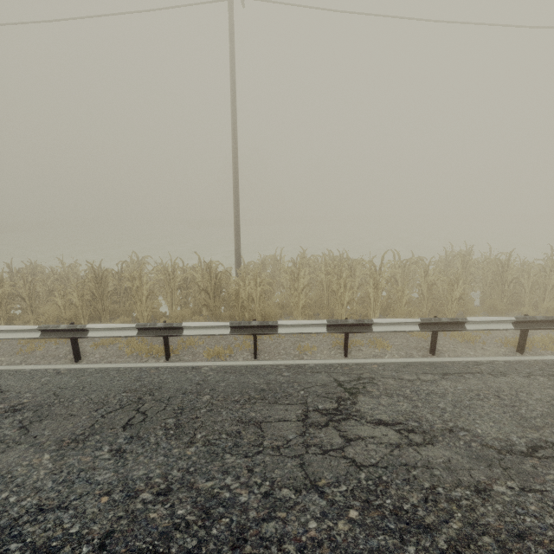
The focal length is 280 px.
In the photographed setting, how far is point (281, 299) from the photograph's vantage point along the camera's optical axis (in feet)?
29.2

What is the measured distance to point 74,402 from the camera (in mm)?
4637

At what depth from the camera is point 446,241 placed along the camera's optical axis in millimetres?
31203

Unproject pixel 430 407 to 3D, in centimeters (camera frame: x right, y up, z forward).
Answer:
(242, -206, 437)

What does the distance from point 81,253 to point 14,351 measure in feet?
84.4

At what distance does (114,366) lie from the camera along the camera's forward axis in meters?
5.81

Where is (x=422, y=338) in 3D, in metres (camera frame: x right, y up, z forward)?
(3.78, -1.60, 7.18)

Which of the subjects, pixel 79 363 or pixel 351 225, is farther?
pixel 351 225

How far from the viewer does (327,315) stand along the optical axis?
827cm

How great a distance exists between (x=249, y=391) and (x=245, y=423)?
78cm

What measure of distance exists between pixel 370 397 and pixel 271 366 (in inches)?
79.1

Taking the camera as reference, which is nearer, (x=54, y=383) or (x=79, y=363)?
(x=54, y=383)

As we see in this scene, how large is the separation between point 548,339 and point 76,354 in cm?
1100

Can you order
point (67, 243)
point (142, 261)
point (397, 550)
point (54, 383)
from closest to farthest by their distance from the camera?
point (397, 550), point (54, 383), point (142, 261), point (67, 243)

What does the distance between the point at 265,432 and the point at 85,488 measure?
216 centimetres

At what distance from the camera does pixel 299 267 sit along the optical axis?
8.33m

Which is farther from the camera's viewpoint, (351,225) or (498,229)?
(351,225)

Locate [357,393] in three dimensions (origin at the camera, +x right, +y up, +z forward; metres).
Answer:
(1.39, -2.00, 4.75)

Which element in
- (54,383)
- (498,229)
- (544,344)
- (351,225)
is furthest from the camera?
(351,225)

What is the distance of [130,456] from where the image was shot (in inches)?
139
